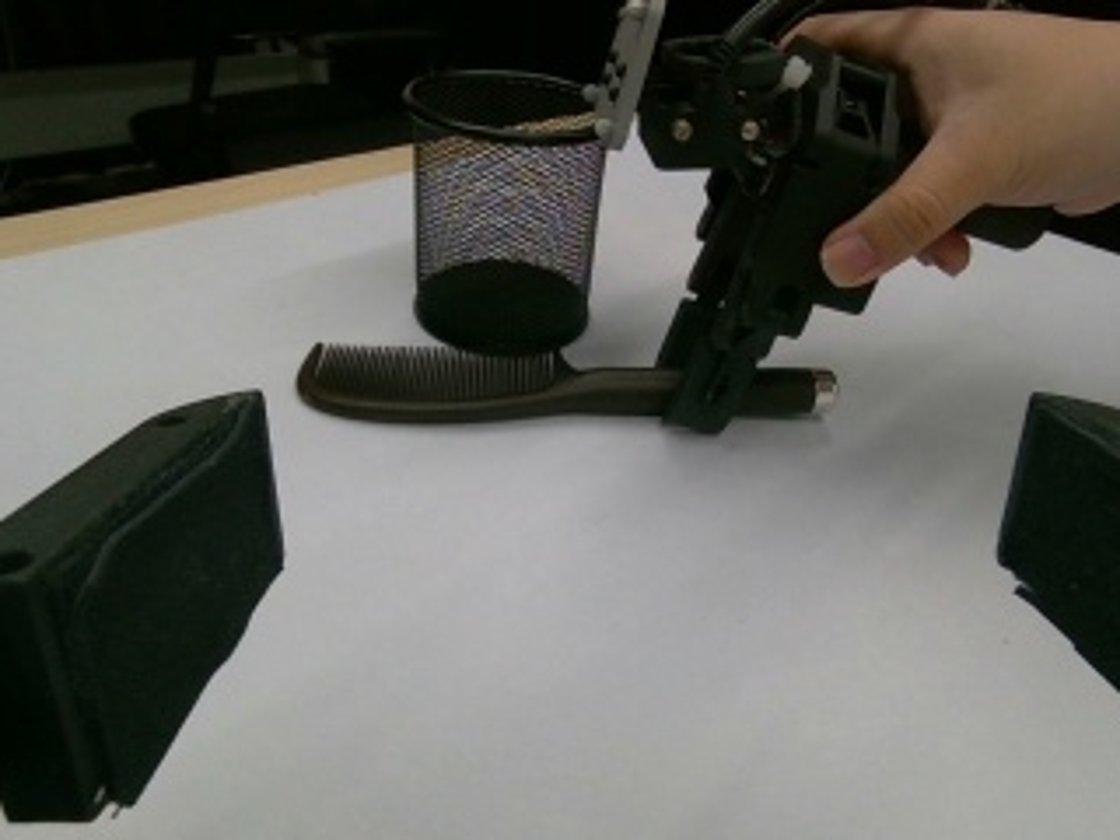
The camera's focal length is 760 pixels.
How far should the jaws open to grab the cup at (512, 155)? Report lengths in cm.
7.6
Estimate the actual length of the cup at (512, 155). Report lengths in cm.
12.7
